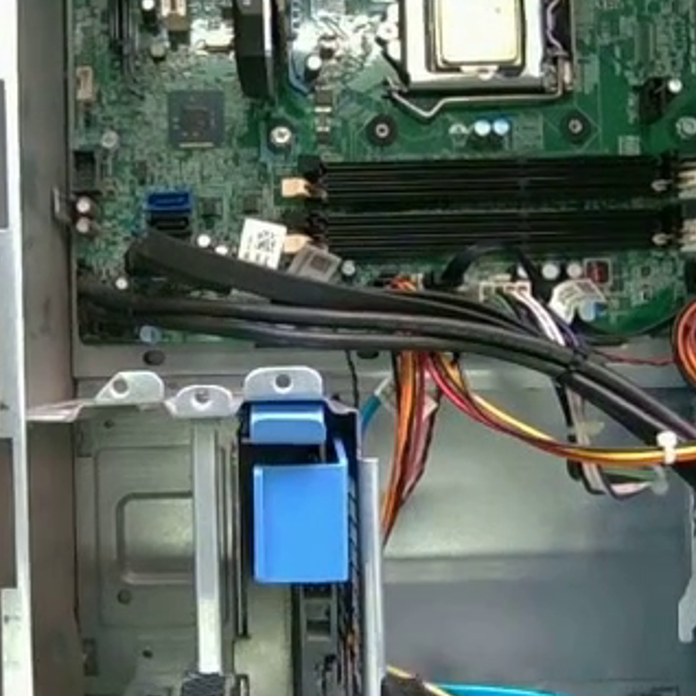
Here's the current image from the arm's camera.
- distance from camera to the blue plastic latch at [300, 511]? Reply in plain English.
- Depth: 19.2 cm.
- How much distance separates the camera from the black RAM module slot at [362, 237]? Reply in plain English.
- About 32.3 cm from the camera.
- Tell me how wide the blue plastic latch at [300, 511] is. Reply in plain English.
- Best guess: 2.0 cm.
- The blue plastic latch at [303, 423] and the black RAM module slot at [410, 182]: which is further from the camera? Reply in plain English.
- The black RAM module slot, it's more distant.
